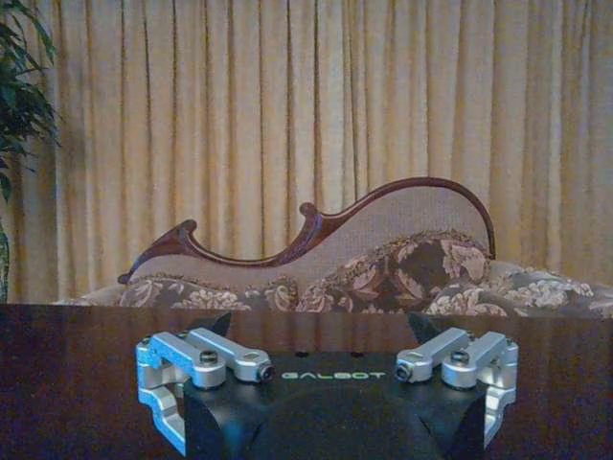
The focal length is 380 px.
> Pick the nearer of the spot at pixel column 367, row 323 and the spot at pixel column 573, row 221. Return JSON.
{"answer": "spot at pixel column 367, row 323"}
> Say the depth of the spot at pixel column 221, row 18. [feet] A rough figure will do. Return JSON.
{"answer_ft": 7}
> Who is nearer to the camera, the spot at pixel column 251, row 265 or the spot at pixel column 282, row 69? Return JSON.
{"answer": "spot at pixel column 251, row 265"}
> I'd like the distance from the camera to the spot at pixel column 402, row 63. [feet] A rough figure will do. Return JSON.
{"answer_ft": 7}
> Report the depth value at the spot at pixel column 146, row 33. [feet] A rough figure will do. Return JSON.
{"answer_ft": 7}
